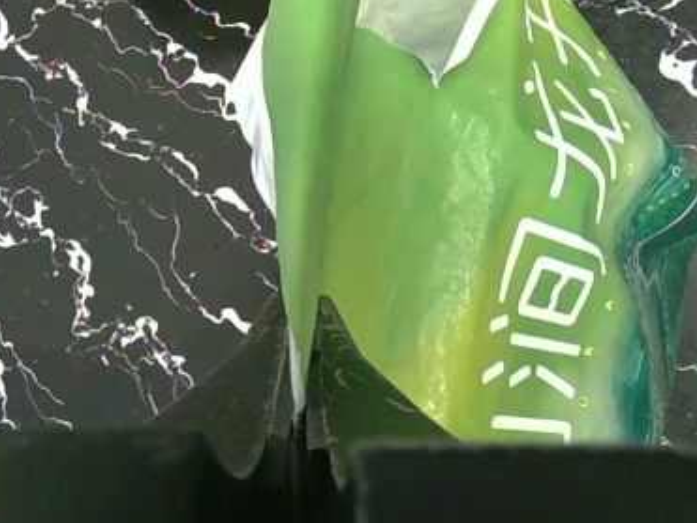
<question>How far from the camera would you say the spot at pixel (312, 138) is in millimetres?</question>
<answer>127 mm</answer>
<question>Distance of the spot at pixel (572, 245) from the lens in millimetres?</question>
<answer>192 mm</answer>
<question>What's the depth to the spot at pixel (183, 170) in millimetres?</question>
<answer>456 mm</answer>
